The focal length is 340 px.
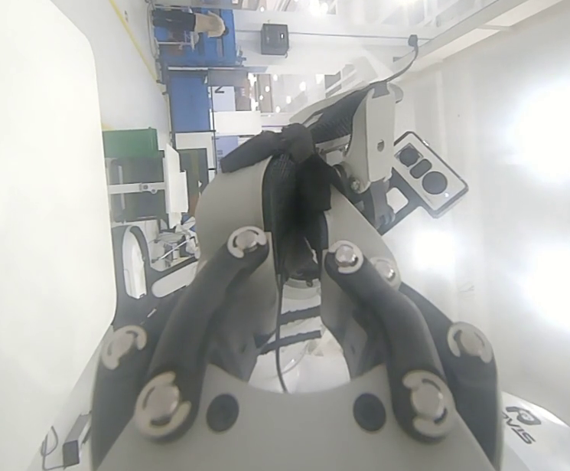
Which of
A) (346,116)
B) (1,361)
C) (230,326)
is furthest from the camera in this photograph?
(1,361)

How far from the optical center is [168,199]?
228.2 cm

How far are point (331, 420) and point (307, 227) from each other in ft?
0.225

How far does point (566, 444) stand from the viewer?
0.411m

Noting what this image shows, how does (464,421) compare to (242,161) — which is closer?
(464,421)

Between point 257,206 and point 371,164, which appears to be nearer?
point 257,206

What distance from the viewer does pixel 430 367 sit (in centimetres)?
6.9

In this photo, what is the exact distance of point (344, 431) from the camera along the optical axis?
0.066 m

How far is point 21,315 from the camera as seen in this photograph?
17.28 inches

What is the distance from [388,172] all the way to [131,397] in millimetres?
145

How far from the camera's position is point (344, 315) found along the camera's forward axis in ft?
0.299

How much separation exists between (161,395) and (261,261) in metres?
0.039

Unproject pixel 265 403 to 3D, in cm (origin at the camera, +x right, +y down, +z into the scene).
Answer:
(-0.3, 2.9, 7.0)

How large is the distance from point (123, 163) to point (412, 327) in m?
2.642

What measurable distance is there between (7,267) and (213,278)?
42.7 centimetres

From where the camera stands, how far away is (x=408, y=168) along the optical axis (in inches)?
10.03

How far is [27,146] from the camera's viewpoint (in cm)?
43.7

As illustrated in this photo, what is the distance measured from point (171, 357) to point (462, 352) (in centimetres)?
5.8

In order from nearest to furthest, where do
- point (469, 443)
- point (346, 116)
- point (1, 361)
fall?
point (469, 443)
point (346, 116)
point (1, 361)

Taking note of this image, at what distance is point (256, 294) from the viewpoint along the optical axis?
99 mm

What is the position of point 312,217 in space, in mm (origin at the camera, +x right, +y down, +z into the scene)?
(10, -7, 119)

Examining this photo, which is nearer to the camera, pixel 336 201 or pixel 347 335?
pixel 347 335

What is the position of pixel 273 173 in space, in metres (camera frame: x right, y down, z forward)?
(-0.004, -0.023, 0.120)
